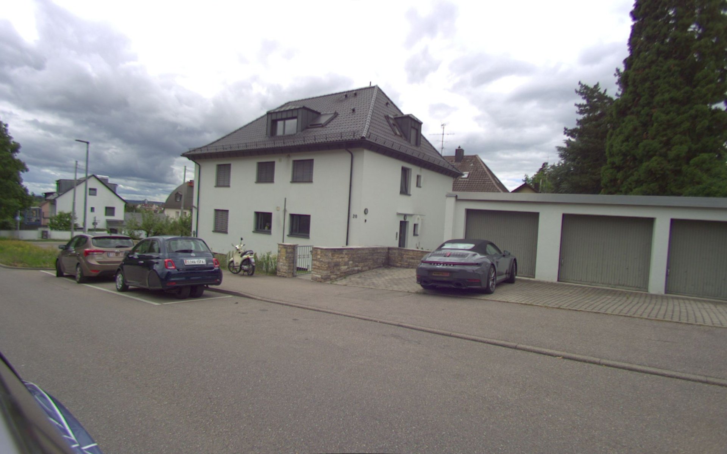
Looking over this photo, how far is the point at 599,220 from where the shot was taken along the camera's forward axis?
1167 cm

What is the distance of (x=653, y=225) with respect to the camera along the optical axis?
11035 millimetres

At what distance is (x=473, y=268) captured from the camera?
873 cm

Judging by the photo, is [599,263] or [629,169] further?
[629,169]

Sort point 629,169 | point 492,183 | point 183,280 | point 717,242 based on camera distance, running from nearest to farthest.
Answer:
point 183,280 → point 717,242 → point 629,169 → point 492,183

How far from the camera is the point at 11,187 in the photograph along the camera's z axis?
4280cm

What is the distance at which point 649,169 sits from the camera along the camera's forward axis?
24.7 metres

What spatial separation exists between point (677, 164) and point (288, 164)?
2435 centimetres

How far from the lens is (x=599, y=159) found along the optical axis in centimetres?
3539

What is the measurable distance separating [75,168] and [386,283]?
47.2 m

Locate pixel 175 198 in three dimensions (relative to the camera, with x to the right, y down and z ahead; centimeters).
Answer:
(-3464, -513, 7197)

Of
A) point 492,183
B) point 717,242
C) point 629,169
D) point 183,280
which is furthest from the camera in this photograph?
point 492,183

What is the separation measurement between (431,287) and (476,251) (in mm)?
1426

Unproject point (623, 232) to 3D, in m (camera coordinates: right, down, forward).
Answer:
(7.97, 0.21, 11.34)

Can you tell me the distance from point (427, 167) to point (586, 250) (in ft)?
37.7

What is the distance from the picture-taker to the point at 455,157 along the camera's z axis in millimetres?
36665

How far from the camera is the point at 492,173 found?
3777cm

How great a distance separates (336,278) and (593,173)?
32.8m

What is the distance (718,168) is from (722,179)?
0.69m

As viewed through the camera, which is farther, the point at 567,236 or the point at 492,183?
the point at 492,183

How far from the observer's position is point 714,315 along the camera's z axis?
288 inches

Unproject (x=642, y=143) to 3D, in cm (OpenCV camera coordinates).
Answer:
(1915, -541, 2539)

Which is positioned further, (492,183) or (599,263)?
(492,183)
